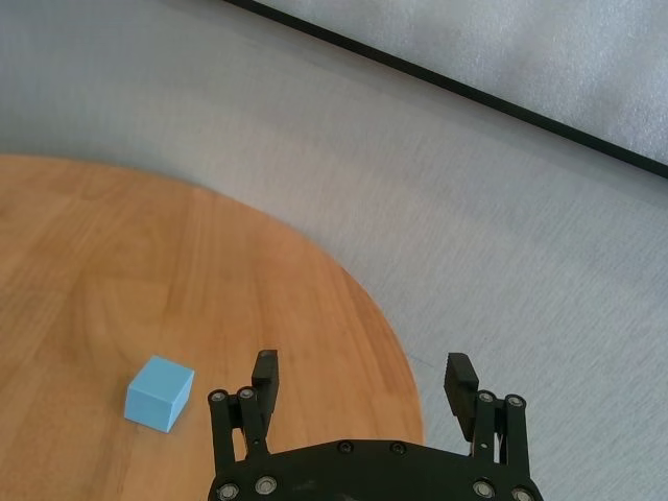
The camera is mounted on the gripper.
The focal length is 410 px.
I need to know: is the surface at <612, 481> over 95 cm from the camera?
No.
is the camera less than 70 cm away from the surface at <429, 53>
Yes.
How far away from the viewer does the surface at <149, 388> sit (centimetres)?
25
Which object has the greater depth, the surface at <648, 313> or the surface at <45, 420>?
surface at <648, 313>
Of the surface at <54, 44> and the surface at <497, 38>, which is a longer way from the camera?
surface at <54, 44>
